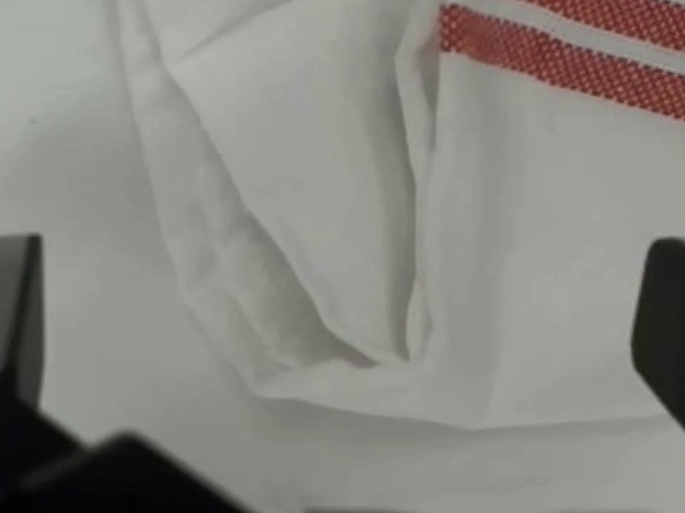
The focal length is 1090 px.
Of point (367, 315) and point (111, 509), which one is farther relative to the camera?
point (367, 315)

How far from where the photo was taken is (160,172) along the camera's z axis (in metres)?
0.259

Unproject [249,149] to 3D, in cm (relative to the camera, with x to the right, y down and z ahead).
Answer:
(-2.1, -2.4, 24.5)

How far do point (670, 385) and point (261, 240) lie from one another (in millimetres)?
114

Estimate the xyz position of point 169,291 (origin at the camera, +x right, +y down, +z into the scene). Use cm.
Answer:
(-4.4, 0.9, 27.6)

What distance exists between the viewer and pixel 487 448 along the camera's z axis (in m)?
0.309

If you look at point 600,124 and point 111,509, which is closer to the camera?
point 111,509

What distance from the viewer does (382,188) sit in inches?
9.62

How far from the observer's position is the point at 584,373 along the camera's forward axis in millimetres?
284

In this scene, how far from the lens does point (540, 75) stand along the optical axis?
24.9cm

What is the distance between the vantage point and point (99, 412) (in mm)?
282

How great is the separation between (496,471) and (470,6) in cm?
13.5

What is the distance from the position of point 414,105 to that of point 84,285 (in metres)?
0.095

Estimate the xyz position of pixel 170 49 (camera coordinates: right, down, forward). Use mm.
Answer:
(-38, -46, 238)

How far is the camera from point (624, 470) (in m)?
0.320

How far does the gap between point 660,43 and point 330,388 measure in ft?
0.343

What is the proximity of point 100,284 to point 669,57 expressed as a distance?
0.465 ft

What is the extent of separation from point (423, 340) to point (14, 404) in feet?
0.457

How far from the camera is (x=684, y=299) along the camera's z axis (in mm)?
163

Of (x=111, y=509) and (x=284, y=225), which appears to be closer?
(x=111, y=509)

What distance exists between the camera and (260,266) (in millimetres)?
262
